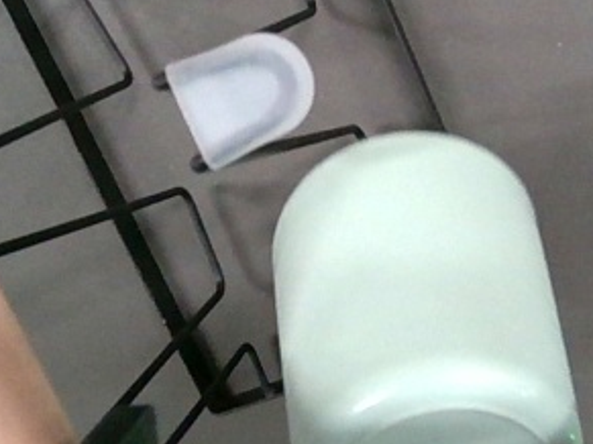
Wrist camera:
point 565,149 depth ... 284 mm.
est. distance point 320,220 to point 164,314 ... 164 mm.
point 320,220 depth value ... 186 mm.
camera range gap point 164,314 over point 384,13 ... 50 mm.
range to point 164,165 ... 320 mm.
